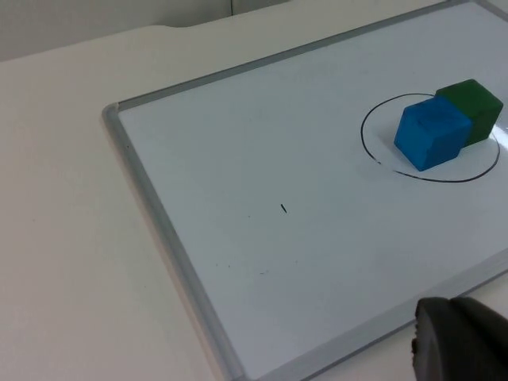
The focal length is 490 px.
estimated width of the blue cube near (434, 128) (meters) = 0.08
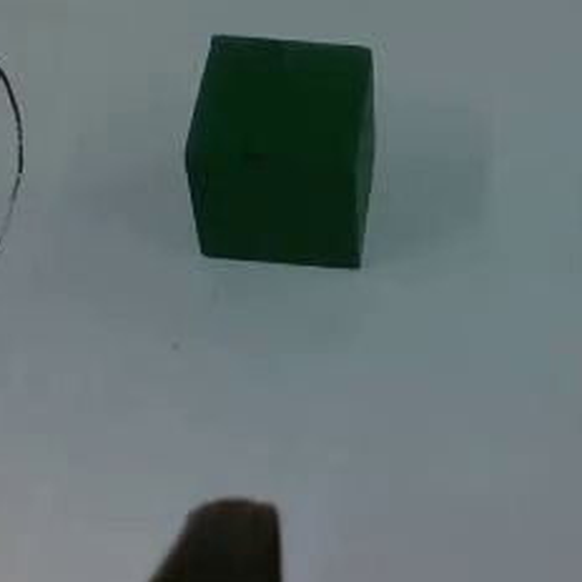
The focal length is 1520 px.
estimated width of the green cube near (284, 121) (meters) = 0.05
